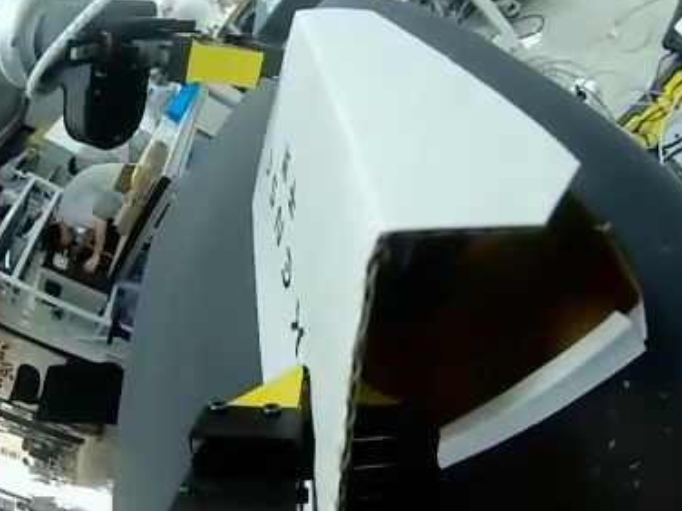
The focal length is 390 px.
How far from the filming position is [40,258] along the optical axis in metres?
2.505

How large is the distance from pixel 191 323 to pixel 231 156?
27.3cm

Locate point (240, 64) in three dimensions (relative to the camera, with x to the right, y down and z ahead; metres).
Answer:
(-0.051, -0.099, 0.176)

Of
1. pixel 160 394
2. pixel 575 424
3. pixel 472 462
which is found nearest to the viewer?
pixel 575 424

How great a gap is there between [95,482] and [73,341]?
141.1 centimetres

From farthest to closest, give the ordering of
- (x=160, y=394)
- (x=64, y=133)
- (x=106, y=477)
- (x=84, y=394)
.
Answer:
(x=64, y=133) > (x=106, y=477) > (x=84, y=394) > (x=160, y=394)

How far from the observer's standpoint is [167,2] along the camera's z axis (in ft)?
10.890

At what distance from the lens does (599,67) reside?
0.868 metres

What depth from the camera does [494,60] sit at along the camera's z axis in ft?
0.640

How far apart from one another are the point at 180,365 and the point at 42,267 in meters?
2.767

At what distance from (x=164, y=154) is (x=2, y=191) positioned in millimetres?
2421

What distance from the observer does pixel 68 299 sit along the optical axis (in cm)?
244.1

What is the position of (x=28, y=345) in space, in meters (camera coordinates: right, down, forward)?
(-2.528, 0.789, 2.288)

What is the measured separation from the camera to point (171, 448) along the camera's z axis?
0.330 meters

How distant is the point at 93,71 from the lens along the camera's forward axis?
18.2 cm

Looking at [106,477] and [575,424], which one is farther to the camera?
[106,477]

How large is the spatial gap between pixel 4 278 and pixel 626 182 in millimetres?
3091

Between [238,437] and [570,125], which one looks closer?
[238,437]

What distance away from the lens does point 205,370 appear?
0.333 metres

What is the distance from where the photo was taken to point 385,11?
33.6 centimetres

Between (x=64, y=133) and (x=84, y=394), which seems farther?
(x=64, y=133)

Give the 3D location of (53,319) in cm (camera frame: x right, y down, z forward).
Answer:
(-235.2, 57.6, 247.4)

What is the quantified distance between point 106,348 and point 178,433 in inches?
119.41
